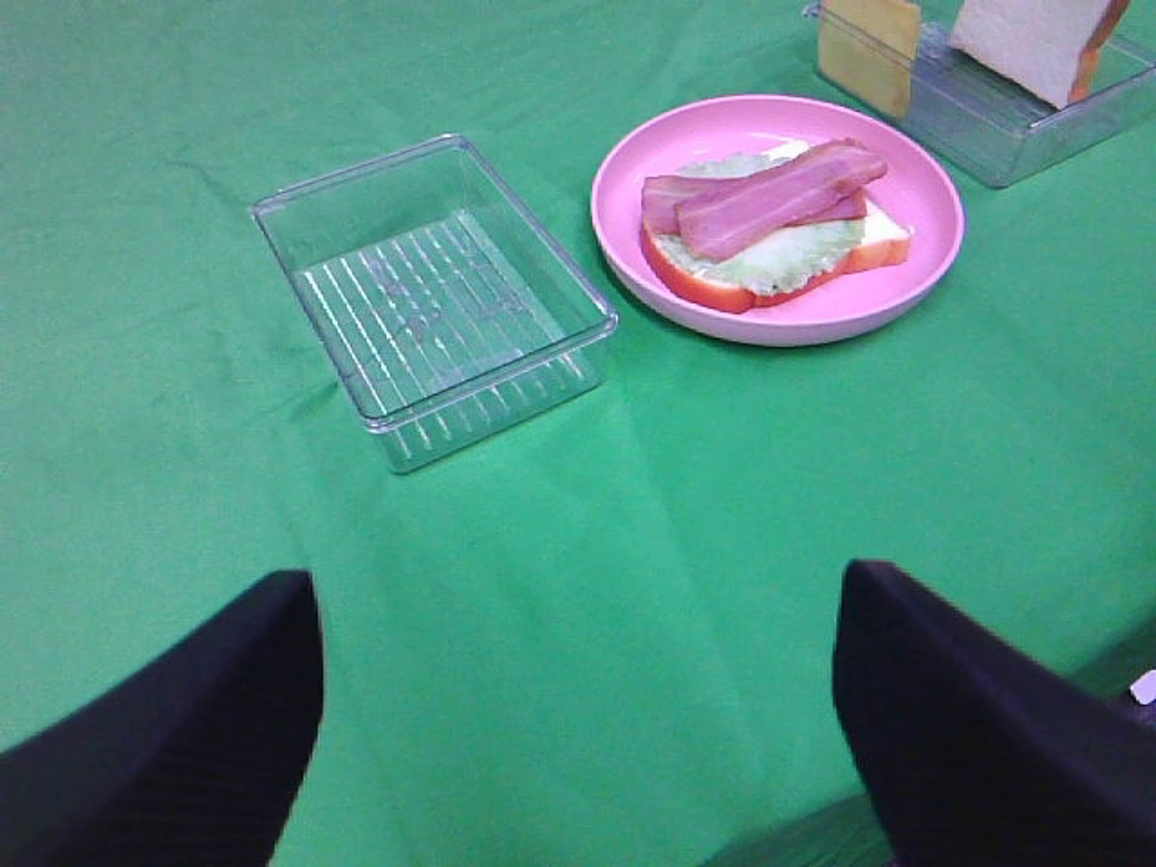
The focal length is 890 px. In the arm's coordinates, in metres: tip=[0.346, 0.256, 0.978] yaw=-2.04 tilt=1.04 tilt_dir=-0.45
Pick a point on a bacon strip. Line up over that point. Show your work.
Bacon strip: at (725, 217)
Where the gripper would land: below the image
Gap right in the image ≈ 0.082 m
Gap up in the image ≈ 0.342 m
Image right, in the arm's axes = (cos(yaw), sin(yaw)) = (cos(-2.04), sin(-2.04)) = (-0.452, -0.892)
Image up, in the arm's axes = (-sin(yaw), cos(yaw)) = (0.892, -0.452)
Move = gap right × image right + gap up × image up = 0.082 × (-0.452, -0.892) + 0.342 × (0.892, -0.452) = (0.268, -0.228) m
New position = tip + move = (0.346, 0.256) + (0.268, -0.228) = (0.614, 0.028) m
Distance to move = √(0.268² + (-0.228)²) = 0.352 m
Lined up before the move (within 0.02 m)? 0.352 ≥ 0.02, so no
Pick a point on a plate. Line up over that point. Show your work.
Plate: at (853, 306)
Where the gripper would land: below the image
Gap right in the image ≈ 0.151 m
Gap up in the image ≈ 0.295 m
Image right, in the arm's axes = (cos(yaw), sin(yaw)) = (cos(-2.04), sin(-2.04)) = (-0.452, -0.892)
Image up, in the arm's axes = (-sin(yaw), cos(yaw)) = (0.892, -0.452)
Move = gap right × image right + gap up × image up = 0.151 × (-0.452, -0.892) + 0.295 × (0.892, -0.452) = (0.195, -0.268) m
New position = tip + move = (0.346, 0.256) + (0.195, -0.268) = (0.541, -0.012) m
Distance to move = √(0.195² + (-0.268)²) = 0.331 m
Lined up before the move (within 0.02 m)? 0.331 ≥ 0.02, so no
